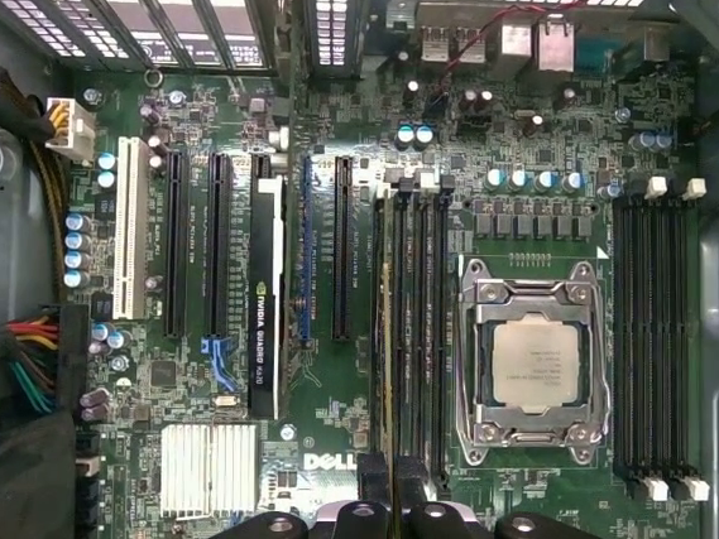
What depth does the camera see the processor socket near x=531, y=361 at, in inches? about 9.6 in
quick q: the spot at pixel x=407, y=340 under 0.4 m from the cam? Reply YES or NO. YES
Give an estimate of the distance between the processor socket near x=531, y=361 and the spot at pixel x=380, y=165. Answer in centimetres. about 12.3 cm
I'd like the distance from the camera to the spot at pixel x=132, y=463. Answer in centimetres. about 23.9 cm
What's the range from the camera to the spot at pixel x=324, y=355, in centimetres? about 24.7 cm
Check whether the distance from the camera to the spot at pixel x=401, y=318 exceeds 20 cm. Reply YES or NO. YES
